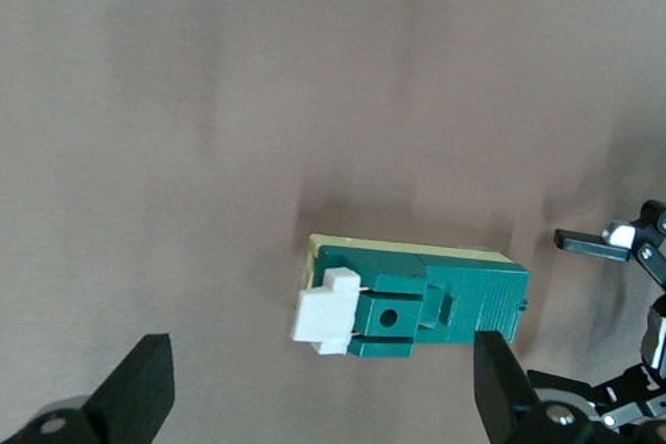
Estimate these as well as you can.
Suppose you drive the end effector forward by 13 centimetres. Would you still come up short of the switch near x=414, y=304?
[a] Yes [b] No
b
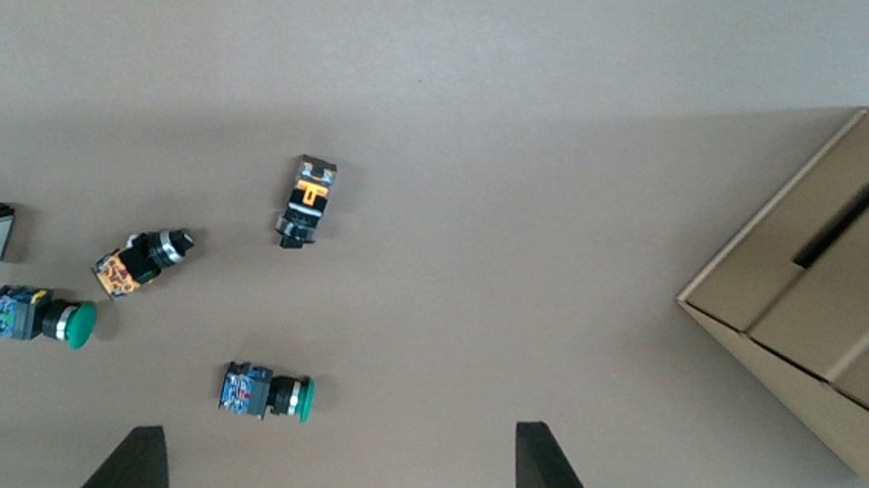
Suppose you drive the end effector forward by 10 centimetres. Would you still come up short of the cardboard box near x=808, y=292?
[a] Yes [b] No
a
